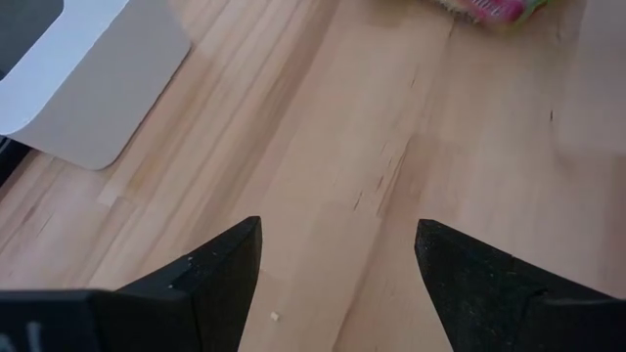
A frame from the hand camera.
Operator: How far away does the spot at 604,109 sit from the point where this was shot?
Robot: Approximately 8.5 in.
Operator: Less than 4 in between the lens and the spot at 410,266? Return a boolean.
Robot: False
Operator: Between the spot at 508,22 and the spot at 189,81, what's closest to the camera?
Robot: The spot at 508,22.
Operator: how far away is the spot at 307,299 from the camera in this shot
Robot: Approximately 8.3 in.
